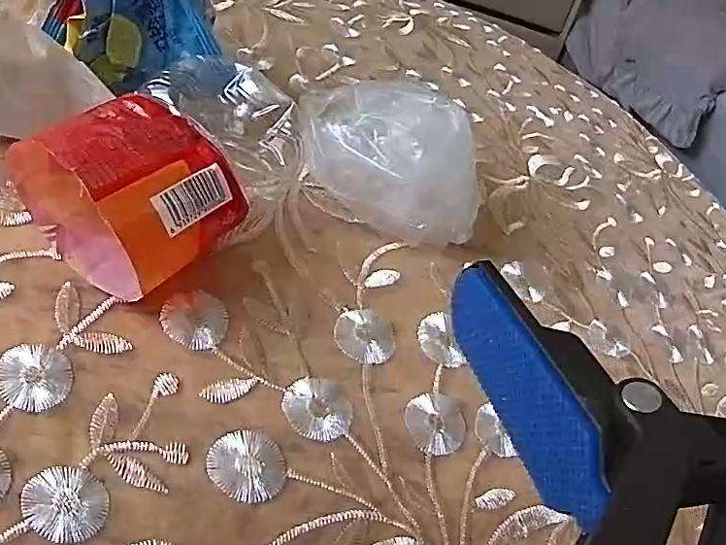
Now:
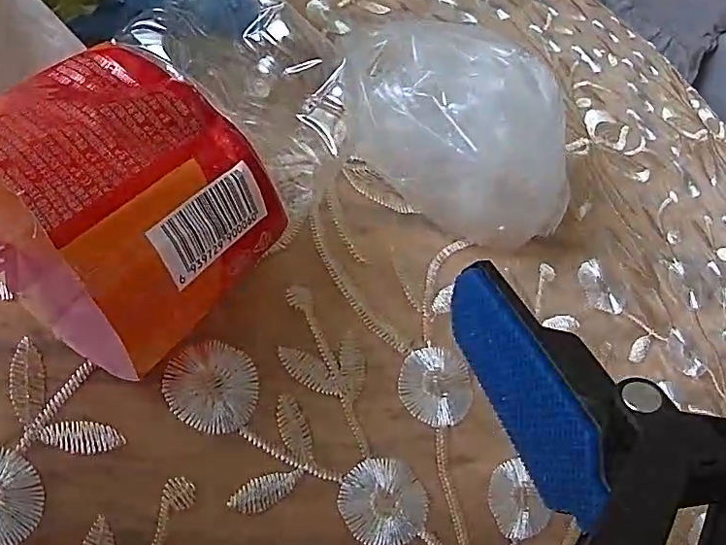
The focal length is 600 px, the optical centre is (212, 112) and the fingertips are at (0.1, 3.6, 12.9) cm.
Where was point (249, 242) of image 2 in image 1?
[219, 215]
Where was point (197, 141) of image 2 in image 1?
[186, 150]
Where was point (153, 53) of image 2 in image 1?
[162, 99]
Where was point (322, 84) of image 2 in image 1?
[278, 120]
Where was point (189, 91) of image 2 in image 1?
[183, 122]
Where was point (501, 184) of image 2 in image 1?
[420, 197]
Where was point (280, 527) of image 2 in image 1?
[239, 415]
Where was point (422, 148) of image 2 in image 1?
[359, 170]
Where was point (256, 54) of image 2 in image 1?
[234, 103]
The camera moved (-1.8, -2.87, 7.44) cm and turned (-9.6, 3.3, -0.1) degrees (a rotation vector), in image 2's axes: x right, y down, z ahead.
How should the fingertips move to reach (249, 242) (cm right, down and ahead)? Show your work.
Same point in image 1: (219, 215)
Lens distortion: small
Corrected for the turn = (219, 215) rotated by (9.6, -3.3, 0.1) degrees = (184, 113)
Disparity in y = 113 − 242 = -129 px
Pixels from centre = 113 − 112 = 1 px
Depth = (focal length × move down − pixels from centre × move ahead) / disparity = (600 × (-2.87) − 1 × 7.44) / (-129) = (-1722 − 7.44) / (-129) = -1729.44 / (-129) = 13.4 cm
Right of the camera = (x − centre x) × depth / focal length = (249 − 212) × 13.4 / 600 = 0.8 cm
Down from the camera = (y − centre y) × depth / focal length = (242 − 112) × 13.4 / 600 = 2.9 cm
From the fingertips = (right, down, depth) − fingertips = (0.8, 2.9, 13.4) − (0.1, 3.6, 12.9) = (0.7, -0.7, 0.5) cm
Is that point where the fingertips would close? maybe
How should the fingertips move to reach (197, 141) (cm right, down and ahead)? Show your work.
Same point in image 1: (186, 150)
Lens distortion: small
Corrected for the turn = (186, 150) rotated by (9.6, -3.3, 0.1) degrees = (151, 49)
Disparity in y = 49 − 141 = -92 px
Pixels from centre = 49 − 112 = -63 px
Depth = (focal length × move down − pixels from centre × move ahead) / disparity = (600 × (-2.87) − (-63) × 7.44) / (-92) = (-1722 − (-468.72)) / (-92) = -1253.28 / (-92) = 13.6 cm
Right of the camera = (x − centre x) × depth / focal length = (197 − 212) × 13.6 / 600 = -0.3 cm
Down from the camera = (y − centre y) × depth / focal length = (141 − 112) × 13.6 / 600 = 0.7 cm
From the fingertips = (right, down, depth) − fingertips = (-0.3, 0.7, 13.6) − (0.1, 3.6, 12.9) = (-0.4, -2.9, 0.7) cm
Is that point where the fingertips would close? no
